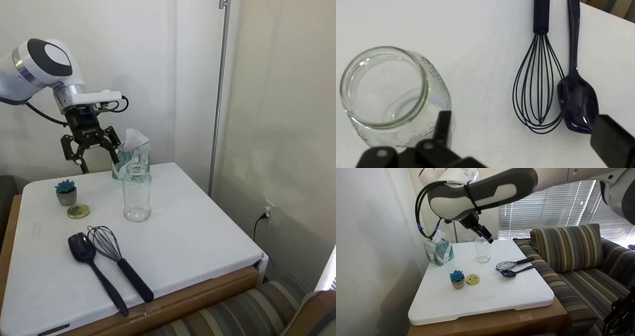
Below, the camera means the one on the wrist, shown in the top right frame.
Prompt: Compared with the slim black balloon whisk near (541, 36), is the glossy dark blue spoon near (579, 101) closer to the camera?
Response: Yep

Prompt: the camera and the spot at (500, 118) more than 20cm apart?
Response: Yep

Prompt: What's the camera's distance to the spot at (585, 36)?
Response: 39.7cm

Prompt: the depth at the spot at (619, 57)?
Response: 38.9cm

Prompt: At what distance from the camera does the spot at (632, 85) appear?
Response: 37.6cm

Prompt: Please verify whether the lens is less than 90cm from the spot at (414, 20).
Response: Yep

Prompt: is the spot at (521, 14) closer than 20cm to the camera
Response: Nope

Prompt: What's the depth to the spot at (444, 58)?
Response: 37.3cm

